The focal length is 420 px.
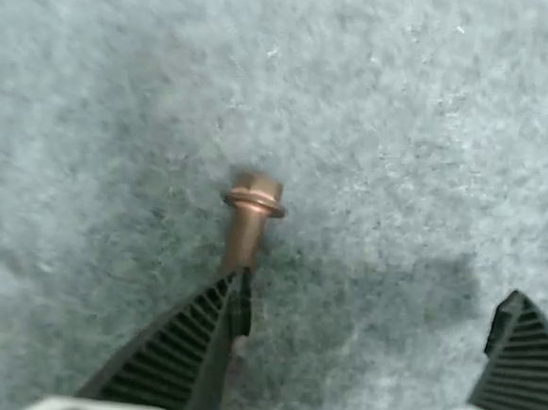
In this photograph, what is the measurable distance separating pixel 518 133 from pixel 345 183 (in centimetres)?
5.9

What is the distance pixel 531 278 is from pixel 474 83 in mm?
67

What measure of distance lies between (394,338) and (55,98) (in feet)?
0.474

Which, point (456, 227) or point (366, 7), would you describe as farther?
point (366, 7)

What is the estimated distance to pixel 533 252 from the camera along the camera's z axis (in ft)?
0.410

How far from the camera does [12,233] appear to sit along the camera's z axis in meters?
0.144

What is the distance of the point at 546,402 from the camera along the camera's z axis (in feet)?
0.253

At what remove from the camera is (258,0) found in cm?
16.4

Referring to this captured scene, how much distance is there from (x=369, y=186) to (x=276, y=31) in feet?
0.230

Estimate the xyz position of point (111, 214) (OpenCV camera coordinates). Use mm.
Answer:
(-54, 3, 142)

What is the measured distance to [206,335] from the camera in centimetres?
9.8

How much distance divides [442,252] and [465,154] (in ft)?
0.112

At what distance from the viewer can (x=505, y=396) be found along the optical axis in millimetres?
80

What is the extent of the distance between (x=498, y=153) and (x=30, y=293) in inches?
6.14

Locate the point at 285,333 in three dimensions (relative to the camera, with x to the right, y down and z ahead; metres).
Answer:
(0.003, 0.038, 0.125)

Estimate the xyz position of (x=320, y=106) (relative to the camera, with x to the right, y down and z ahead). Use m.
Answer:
(0.016, -0.034, 0.147)

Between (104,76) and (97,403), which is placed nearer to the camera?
(97,403)

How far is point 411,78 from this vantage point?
14.7 cm

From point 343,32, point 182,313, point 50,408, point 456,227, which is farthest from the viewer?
point 343,32

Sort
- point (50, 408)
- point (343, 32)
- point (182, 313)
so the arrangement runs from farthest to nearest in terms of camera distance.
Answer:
point (343, 32), point (182, 313), point (50, 408)

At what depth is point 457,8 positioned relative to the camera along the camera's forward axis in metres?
0.154

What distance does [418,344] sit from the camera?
12.0cm

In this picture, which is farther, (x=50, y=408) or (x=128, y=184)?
(x=128, y=184)
